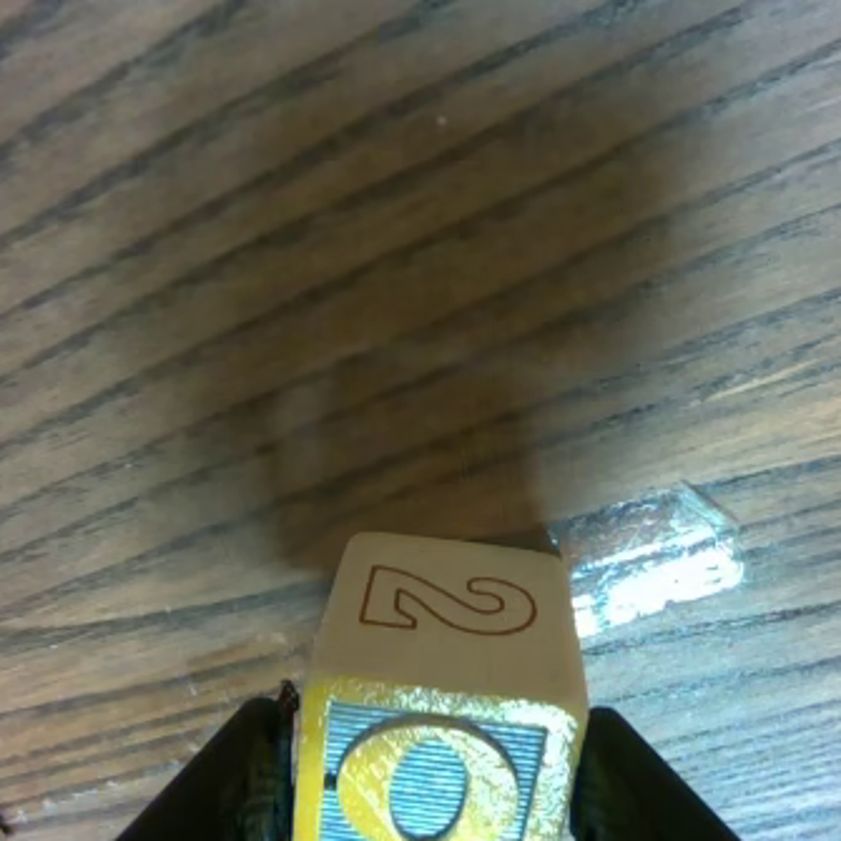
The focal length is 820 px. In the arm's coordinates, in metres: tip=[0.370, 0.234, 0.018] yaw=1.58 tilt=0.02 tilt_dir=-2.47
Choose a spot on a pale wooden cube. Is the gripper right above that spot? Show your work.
Pale wooden cube: at (445, 694)
Where the gripper would land: (450, 747)
Offset right in the picture ≈ -0.001 m
Offset up in the picture ≈ 0.012 m
Picture right, in the arm's axes = (cos(yaw), sin(yaw)) = (cos(1.58), sin(1.58)) = (-0.009, 1.000)
Picture up, in the arm's axes = (-sin(yaw), cos(yaw)) = (-1.000, -0.009)
Move = offset right × picture right + offset up × picture up = -0.001 × (-0.009, 1.000) + 0.012 × (-1.000, -0.009) = (-0.012, -0.001) m
Goal = tip + move = (0.370, 0.234) + (-0.012, -0.001) = (0.358, 0.233) m
Distance to move = √((-0.012)² + (-0.001)²) = 0.012 m
Lined up (within 0.02 m)? 0.012 < 0.02, so yes
